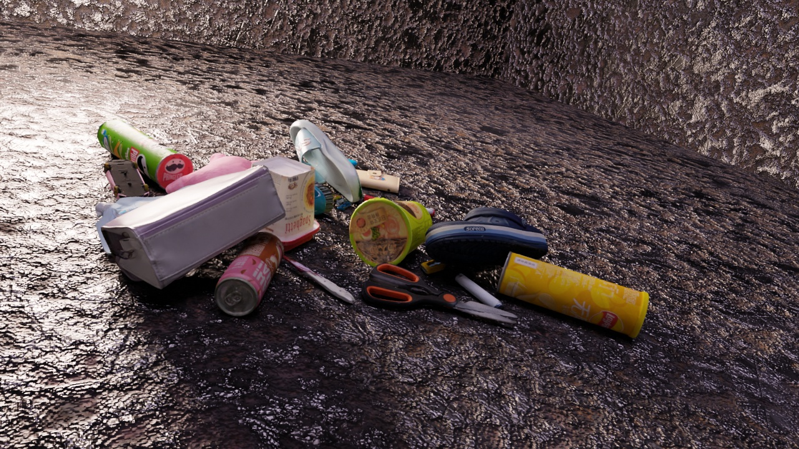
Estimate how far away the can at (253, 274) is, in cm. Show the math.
Opposite edges: (269, 233), (228, 314)
Physical size parallel to the image plane ≈ 12.3 cm
Size in the image = √((269 − 228)² + (314 − 233)²) = 91 px
Focal length ≈ 570 px
Depth = focal length × physical size ÷ size in the image = 570 × 12.3 ÷ 91 = 77.0 cm
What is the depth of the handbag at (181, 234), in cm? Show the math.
Opposite edges: (115, 262), (275, 188)
Physical size parallel to the image plane ≈ 23.8 cm
Size in the image = √((275 − 115)² + (262 − 188)²) = 176 px
Depth = focal length × physical size ÷ size in the image = 570 × 23.8 ÷ 176 = 77.1 cm
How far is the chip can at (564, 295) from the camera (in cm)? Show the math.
Opposite edges: (502, 268), (645, 316)
Physical size parallel to the image plane ≈ 23.0 cm
Size in the image = √((645 − 502)² + (316 − 268)²) = 151 px
Depth = focal length × physical size ÷ size in the image = 570 × 23.0 ÷ 151 = 86.8 cm
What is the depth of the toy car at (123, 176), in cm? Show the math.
Opposite edges: (104, 164), (148, 195)
Physical size parallel to the image plane ≈ 9.4 cm
Size in the image = √((148 − 104)² + (195 − 164)²) = 54 px
Depth = focal length × physical size ÷ size in the image = 570 × 9.4 ÷ 54 = 99.2 cm
